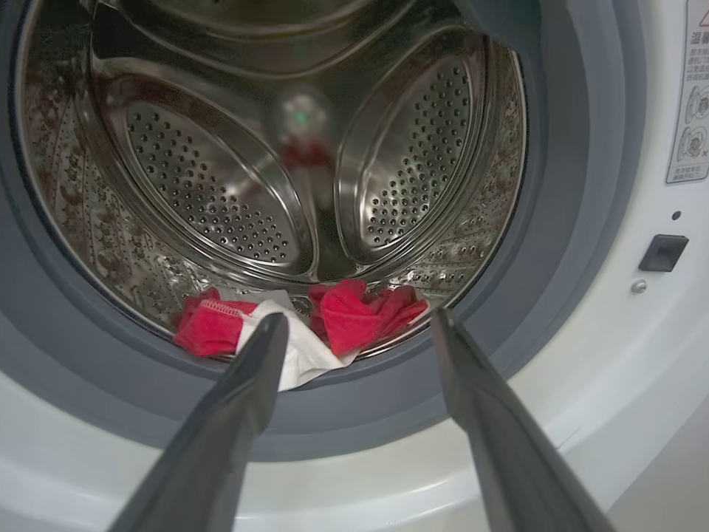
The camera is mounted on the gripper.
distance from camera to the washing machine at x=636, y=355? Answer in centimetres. 21.5 cm
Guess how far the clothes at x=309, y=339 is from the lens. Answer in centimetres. 27.5 cm
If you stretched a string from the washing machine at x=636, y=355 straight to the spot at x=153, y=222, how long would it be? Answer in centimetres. 53.1 cm
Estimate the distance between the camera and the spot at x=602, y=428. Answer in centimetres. 23.1 cm
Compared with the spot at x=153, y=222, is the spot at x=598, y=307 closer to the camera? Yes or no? yes
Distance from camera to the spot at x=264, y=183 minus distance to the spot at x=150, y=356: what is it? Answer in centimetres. 25.9 cm
